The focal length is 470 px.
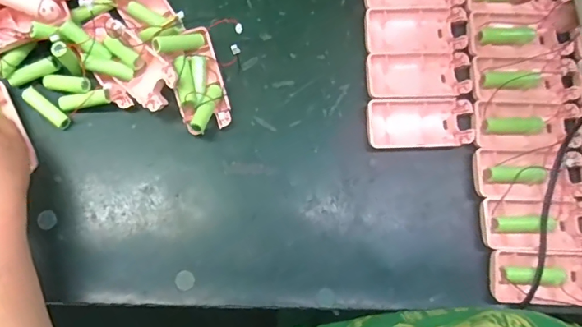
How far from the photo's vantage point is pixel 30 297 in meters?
0.33

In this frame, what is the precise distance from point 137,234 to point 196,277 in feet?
0.22

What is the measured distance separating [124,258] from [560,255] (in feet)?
1.27

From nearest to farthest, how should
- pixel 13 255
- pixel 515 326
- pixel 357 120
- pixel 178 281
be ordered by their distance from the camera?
pixel 13 255
pixel 515 326
pixel 178 281
pixel 357 120

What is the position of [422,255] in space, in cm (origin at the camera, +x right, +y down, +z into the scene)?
(11.7, 8.5, 44.3)

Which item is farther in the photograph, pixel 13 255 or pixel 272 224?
pixel 272 224

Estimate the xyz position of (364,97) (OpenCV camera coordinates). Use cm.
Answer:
(6.8, -6.3, 46.0)

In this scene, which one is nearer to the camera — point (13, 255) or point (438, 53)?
point (13, 255)

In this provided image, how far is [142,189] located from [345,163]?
191 millimetres

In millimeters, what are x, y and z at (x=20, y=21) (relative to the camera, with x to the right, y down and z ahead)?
(-260, -136, 427)

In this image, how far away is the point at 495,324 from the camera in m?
0.35

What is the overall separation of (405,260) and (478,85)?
178 millimetres

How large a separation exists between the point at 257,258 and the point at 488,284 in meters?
0.20

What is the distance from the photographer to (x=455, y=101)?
45.9 cm

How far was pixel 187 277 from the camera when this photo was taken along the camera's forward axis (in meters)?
0.41

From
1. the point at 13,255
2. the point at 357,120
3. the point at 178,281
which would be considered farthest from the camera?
the point at 357,120

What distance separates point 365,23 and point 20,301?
15.25 inches

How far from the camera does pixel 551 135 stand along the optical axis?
472 mm

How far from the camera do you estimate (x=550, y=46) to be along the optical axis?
1.600 ft

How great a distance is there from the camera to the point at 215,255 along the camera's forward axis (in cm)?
41.9

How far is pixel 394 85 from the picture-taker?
18.31 inches

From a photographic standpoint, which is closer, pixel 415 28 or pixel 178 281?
pixel 178 281

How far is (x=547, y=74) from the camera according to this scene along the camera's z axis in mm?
480
